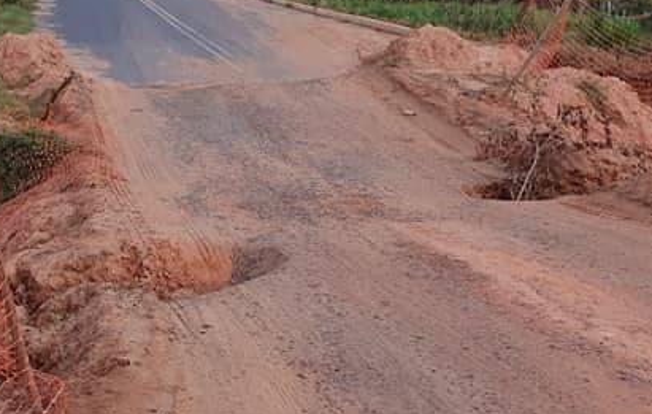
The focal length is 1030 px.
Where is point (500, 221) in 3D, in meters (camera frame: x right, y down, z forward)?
(1.36, 0.11, 8.31)

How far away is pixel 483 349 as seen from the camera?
5615 mm

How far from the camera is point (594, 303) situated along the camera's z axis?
6.35 meters

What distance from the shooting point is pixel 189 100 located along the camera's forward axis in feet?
41.5

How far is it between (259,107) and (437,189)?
354 cm

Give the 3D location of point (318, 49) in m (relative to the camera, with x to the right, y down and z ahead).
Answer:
(-0.15, -2.61, 17.21)

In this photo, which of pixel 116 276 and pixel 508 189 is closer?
pixel 116 276

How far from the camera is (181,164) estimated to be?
9978 millimetres

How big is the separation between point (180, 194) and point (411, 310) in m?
3.34

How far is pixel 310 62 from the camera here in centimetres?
1594

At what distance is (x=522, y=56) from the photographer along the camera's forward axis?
51.5 feet

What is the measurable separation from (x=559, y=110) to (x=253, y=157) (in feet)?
11.2

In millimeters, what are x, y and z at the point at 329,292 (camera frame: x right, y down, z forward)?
(13, 533, 6466)

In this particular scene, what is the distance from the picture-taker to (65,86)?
12129mm

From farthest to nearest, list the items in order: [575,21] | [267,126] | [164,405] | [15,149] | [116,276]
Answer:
[575,21], [267,126], [15,149], [116,276], [164,405]

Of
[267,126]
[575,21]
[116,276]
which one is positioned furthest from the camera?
[575,21]

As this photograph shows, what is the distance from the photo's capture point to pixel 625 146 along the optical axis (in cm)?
1073

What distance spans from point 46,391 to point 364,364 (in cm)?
164

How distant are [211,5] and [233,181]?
17659mm

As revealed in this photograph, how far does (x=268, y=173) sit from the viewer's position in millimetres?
9691

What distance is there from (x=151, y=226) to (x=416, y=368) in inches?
120

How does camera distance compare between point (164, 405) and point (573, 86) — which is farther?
point (573, 86)

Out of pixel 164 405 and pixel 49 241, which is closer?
pixel 164 405
